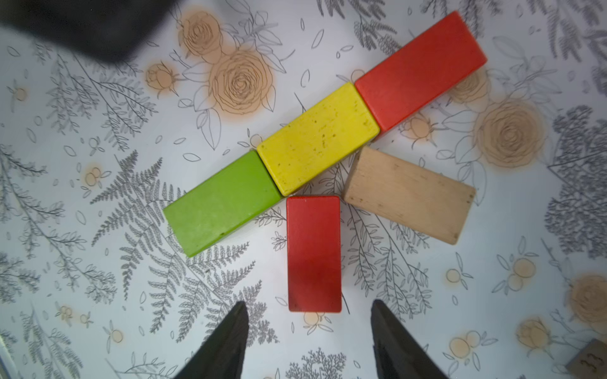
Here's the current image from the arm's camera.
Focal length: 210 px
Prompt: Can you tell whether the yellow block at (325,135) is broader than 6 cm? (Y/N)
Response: N

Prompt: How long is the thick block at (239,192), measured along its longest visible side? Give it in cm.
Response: Looks like 6.1 cm.

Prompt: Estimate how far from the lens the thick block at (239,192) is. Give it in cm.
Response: The camera is 11.5 cm from the thick block at (239,192).

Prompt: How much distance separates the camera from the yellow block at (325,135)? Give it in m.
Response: Close to 0.112 m.

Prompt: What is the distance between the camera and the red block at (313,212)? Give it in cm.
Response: The red block at (313,212) sits about 11.4 cm away.

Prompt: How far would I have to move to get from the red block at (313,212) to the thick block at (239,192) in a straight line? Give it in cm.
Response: It's about 4.1 cm.

